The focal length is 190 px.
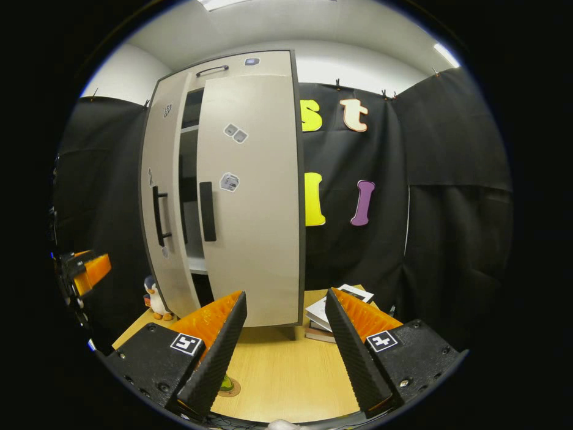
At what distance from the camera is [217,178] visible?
39.2cm

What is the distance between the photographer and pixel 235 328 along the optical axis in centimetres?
9.8

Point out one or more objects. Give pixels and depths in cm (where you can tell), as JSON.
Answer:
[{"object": "bottle", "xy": [225, 383]}, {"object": "penguin toy", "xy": [155, 298], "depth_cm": 56.5}]

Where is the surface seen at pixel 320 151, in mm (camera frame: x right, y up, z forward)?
(183, 387, 921)

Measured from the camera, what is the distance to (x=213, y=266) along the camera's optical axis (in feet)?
1.388

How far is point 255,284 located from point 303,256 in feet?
0.505

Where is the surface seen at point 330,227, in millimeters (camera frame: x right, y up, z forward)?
(237, -72, 978)

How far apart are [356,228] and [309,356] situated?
787 mm

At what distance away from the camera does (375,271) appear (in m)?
1.027

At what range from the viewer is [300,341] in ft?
1.643

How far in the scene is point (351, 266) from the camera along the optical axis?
102.7cm

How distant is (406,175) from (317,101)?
0.735 meters

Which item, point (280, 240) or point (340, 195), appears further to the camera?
point (340, 195)

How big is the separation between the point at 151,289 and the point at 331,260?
958 mm

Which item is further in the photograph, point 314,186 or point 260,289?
point 314,186

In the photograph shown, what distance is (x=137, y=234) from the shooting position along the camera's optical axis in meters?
0.811

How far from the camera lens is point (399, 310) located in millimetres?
963

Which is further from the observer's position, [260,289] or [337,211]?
[337,211]
